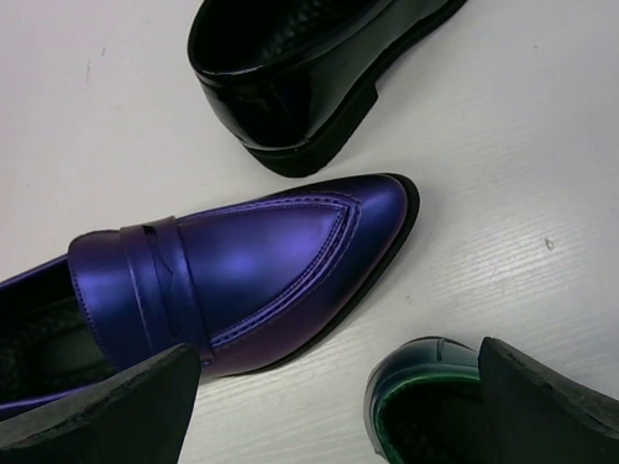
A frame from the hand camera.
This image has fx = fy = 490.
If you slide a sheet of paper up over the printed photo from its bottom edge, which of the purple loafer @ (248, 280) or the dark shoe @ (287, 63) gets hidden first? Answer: the purple loafer
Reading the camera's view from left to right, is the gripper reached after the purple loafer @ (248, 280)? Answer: yes
